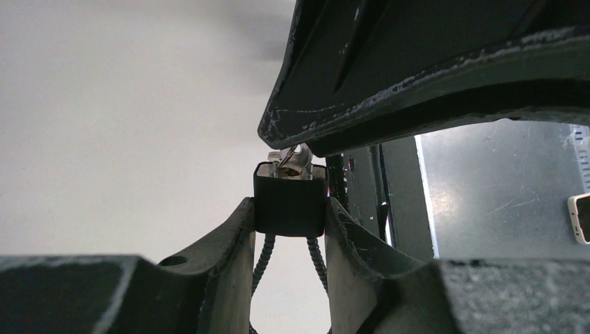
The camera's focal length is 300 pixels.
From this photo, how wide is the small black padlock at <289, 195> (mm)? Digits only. 32
